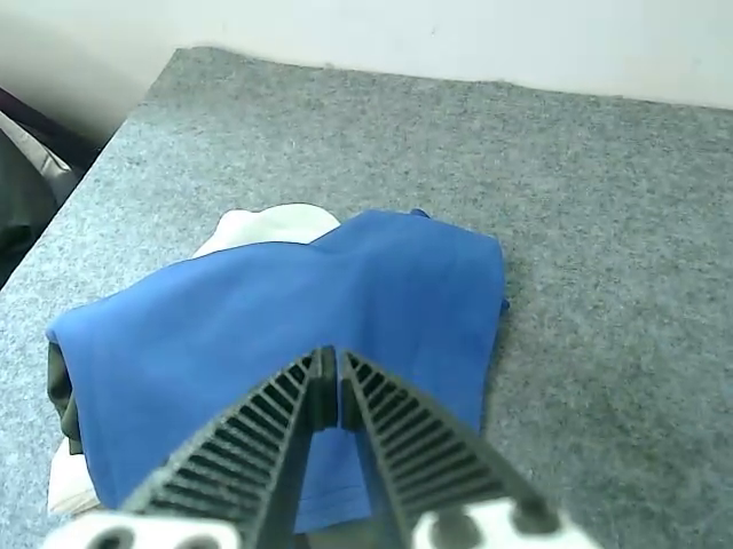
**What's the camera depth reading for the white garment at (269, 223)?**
That's 39.2 cm.

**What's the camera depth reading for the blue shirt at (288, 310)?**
That's 29.0 cm.

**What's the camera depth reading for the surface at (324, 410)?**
That's 12.1 cm.

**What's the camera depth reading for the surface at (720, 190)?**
That's 41.5 cm.

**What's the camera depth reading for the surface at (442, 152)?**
That's 47.5 cm.

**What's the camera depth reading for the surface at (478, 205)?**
That's 43.9 cm.

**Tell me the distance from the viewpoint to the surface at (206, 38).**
Its depth is about 58.0 cm.

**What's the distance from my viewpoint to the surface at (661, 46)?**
43.6 cm or so.

